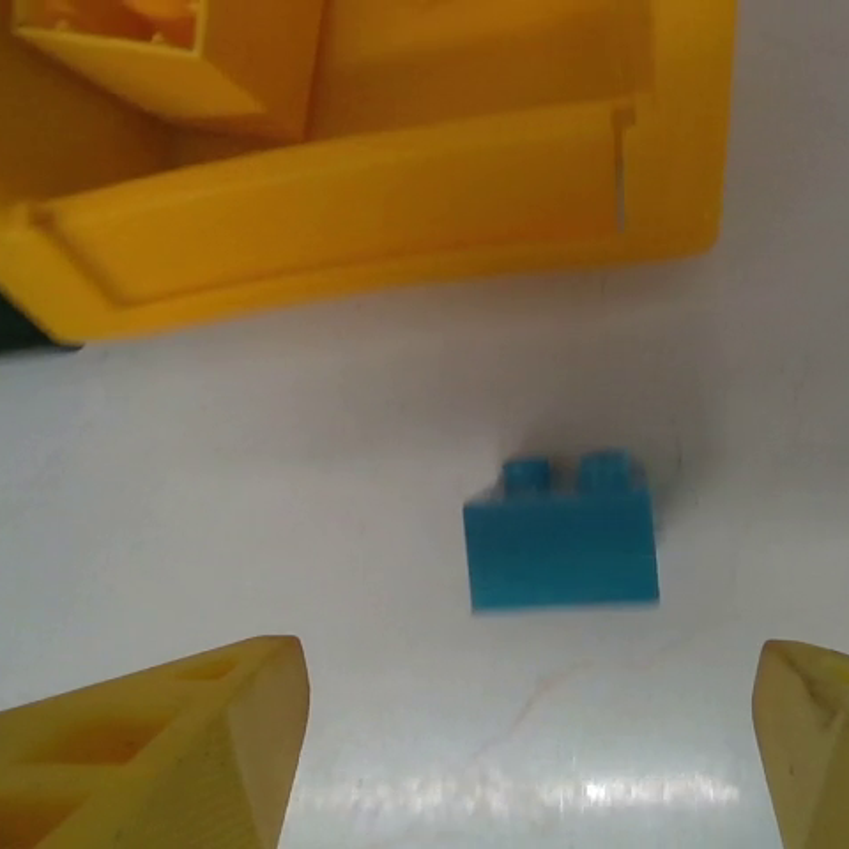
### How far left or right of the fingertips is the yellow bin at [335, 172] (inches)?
1.2 in left

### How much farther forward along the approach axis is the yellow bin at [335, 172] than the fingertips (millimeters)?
About 42 mm

